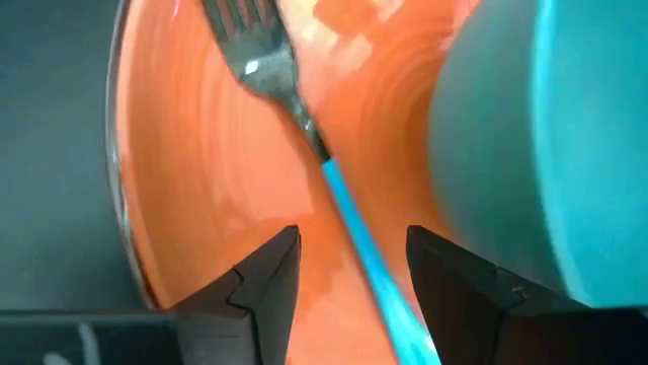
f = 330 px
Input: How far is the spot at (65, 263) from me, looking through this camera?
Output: About 105 millimeters.
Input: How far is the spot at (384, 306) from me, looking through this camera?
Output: About 132 millimeters.
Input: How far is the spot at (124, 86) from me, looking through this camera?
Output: About 102 millimeters.
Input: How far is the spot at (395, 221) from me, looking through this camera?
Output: About 138 millimeters.
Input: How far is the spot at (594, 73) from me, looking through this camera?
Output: About 134 millimeters.
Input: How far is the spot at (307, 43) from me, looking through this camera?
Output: About 127 millimeters.
